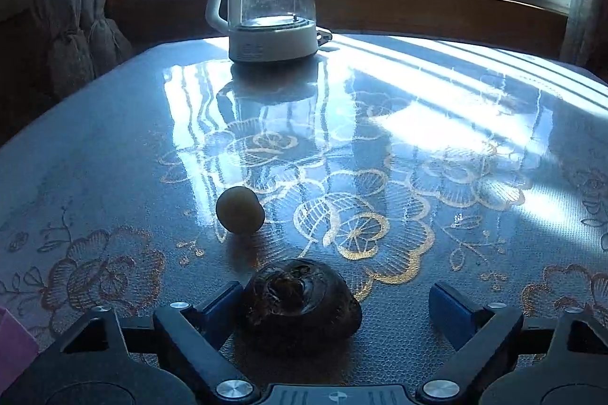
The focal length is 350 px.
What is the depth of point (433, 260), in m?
0.18
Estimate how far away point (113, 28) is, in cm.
92.5
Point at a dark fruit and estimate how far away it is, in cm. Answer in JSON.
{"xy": [300, 308], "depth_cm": 13.0}
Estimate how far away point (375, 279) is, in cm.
17.1
